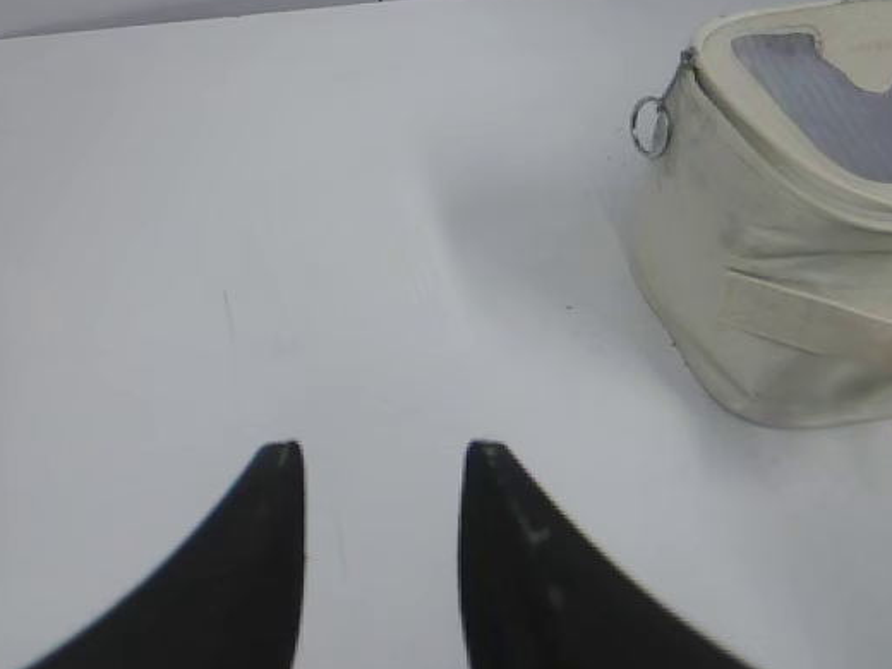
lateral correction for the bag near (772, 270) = Right
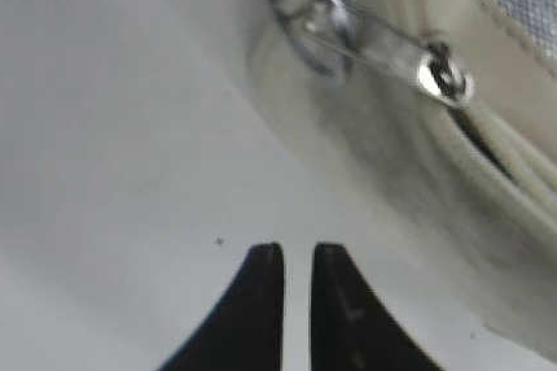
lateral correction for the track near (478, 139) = Right
